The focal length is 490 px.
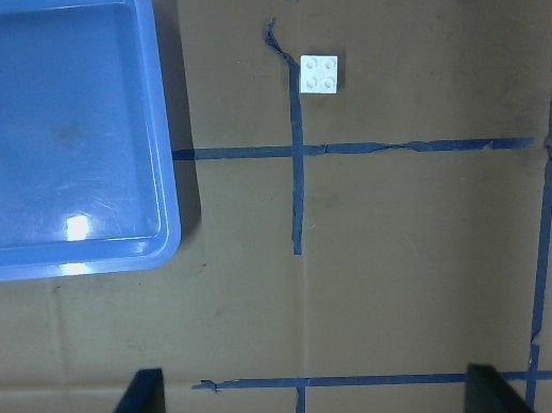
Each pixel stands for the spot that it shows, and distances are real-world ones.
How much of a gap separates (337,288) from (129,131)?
0.821ft

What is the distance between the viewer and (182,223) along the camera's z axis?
477 mm

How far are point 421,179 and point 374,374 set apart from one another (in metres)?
0.205

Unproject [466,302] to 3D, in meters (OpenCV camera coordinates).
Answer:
(0.189, 0.095, 0.492)

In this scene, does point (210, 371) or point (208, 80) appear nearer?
point (208, 80)

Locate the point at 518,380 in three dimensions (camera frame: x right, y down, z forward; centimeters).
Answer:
(24.9, 17.9, 51.0)

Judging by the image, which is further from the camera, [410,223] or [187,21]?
[410,223]

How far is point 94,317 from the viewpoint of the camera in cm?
49.9

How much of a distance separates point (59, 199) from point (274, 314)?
0.778 feet

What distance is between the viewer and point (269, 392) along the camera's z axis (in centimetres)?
51.4

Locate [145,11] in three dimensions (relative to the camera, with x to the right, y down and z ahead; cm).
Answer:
(-10.8, -16.2, 40.6)

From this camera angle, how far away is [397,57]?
1.455ft

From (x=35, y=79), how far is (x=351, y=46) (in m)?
0.288

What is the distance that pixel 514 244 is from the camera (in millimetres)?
479

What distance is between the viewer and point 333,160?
464mm

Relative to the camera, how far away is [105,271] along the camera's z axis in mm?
457

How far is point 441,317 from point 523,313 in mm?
82

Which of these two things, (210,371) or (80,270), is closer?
(80,270)

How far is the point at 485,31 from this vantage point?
438mm

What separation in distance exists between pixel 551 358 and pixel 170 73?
469 mm

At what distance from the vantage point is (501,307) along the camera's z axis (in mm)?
493
